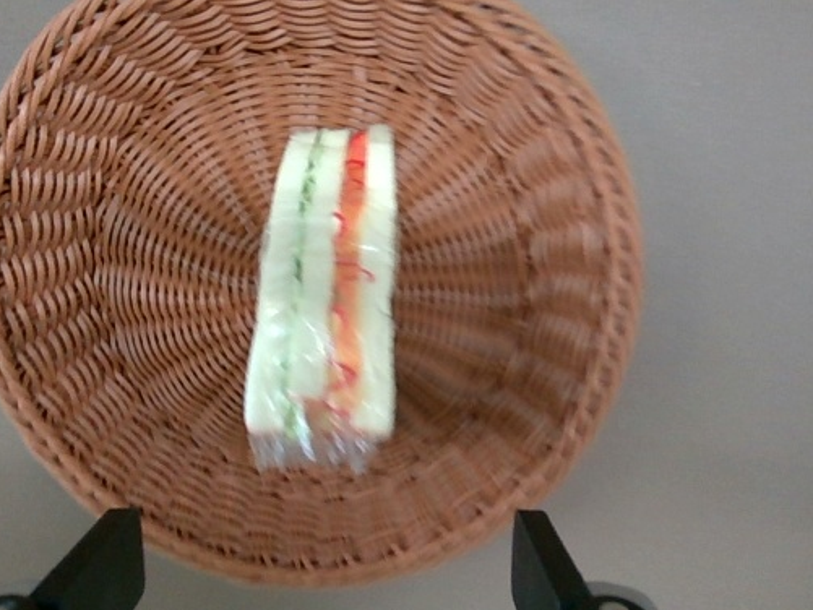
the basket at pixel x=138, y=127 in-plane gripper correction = 10.1 centimetres left / 11.9 centimetres up.
